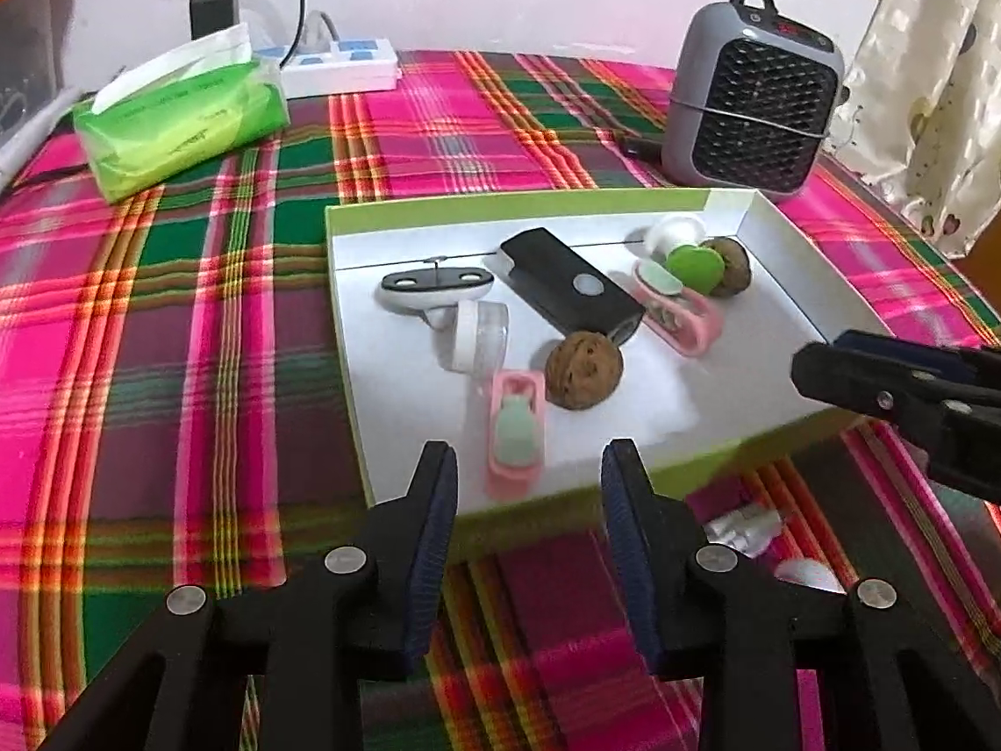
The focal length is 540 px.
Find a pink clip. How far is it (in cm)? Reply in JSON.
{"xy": [686, 321], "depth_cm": 22.4}
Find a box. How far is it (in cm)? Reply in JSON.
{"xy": [720, 412], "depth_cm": 21.3}
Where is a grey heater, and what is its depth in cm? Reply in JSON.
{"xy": [754, 96], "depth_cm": 30.0}
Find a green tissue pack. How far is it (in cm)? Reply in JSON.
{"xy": [169, 127], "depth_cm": 25.9}
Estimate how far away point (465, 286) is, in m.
0.21
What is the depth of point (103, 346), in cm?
18.1
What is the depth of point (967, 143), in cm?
58.0
